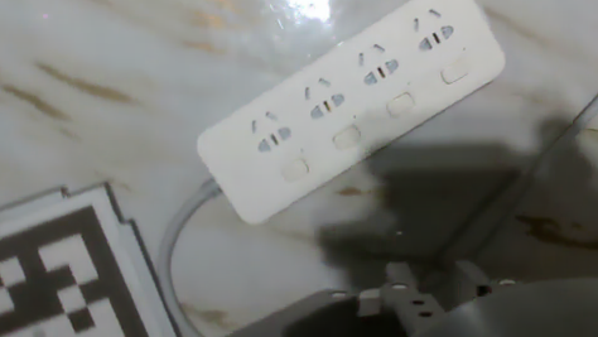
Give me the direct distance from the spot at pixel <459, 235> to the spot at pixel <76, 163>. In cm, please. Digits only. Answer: 28.4
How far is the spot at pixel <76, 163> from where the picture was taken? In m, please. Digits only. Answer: 0.424
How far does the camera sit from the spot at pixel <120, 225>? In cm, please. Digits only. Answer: 42.6
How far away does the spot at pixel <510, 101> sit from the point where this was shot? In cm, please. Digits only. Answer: 40.1
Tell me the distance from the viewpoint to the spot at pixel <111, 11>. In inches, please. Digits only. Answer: 16.0
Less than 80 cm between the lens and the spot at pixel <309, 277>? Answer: Yep
